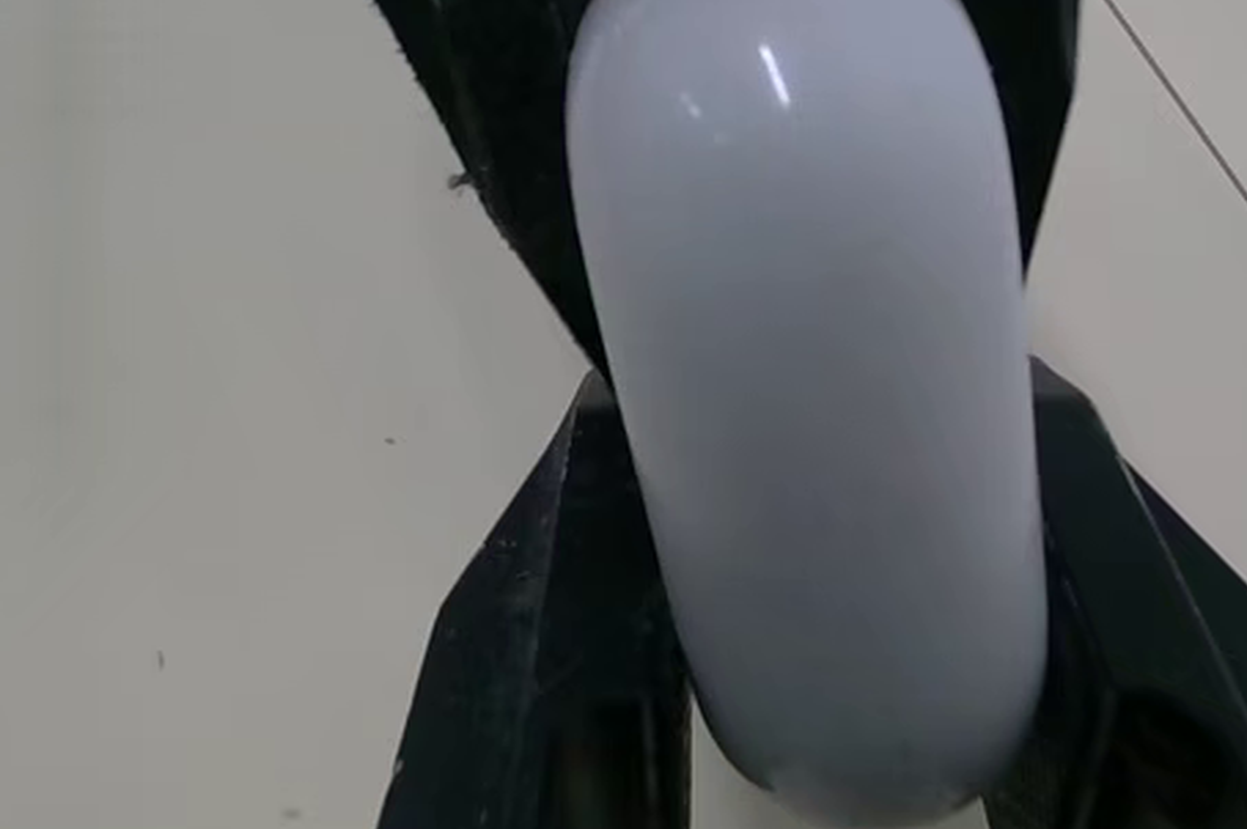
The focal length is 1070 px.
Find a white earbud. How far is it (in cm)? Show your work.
Position in the image: (789, 144)
Edges: (614, 385), (1022, 327)
Size in the image = √((1022 - 614)² + (385 - 327)²) = 412 px
Physical size ≈ 2.3 cm
Depth = focal length · physical size / size in the image = 1070 · 2.3 / 412 = 6.0 cm
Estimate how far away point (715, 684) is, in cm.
6.3
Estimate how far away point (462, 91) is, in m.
0.065
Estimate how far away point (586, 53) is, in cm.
6.0
